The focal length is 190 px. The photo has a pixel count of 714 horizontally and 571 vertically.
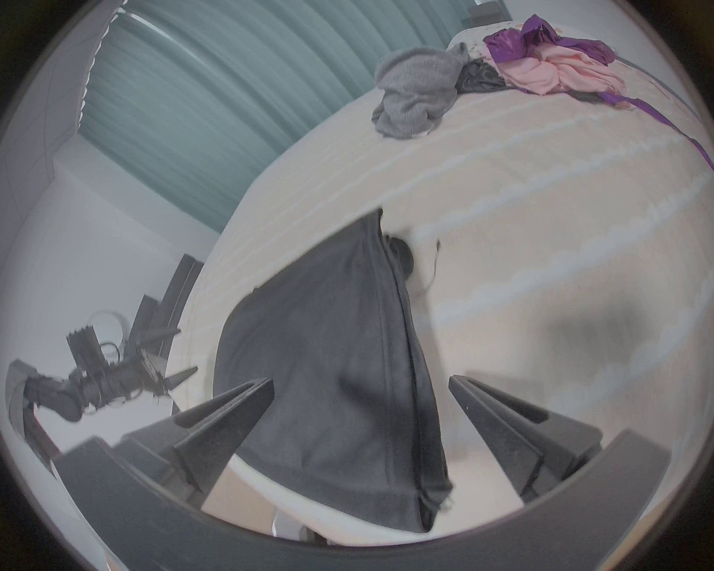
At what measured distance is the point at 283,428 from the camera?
13.3 centimetres

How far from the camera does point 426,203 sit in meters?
0.17

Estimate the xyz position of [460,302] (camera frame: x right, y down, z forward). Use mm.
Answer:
(69, 11, 118)

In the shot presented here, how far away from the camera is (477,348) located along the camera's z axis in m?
0.10

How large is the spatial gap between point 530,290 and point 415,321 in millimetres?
79

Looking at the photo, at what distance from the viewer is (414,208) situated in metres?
0.18

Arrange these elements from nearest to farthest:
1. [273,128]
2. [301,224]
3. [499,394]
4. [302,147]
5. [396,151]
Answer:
[499,394]
[396,151]
[301,224]
[302,147]
[273,128]

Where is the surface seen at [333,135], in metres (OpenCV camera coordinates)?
(-0.075, -0.482, 0.525)

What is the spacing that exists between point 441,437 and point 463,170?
0.22 meters

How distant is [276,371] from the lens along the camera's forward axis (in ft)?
0.52

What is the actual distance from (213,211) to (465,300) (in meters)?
2.60

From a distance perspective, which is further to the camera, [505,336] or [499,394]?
[505,336]

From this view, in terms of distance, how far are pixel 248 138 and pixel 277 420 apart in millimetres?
1869

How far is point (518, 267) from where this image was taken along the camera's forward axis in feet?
0.34

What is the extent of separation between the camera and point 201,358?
0.35 metres

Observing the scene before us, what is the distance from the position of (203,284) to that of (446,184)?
837 mm

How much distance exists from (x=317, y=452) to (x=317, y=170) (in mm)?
494

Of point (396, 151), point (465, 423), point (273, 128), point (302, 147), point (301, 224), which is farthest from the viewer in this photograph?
point (273, 128)

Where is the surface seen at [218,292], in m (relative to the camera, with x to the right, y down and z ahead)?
(-0.374, 0.019, 0.452)

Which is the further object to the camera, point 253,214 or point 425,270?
point 253,214

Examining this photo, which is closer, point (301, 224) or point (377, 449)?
point (377, 449)

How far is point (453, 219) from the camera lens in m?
0.15

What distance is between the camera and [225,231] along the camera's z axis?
86.4 cm
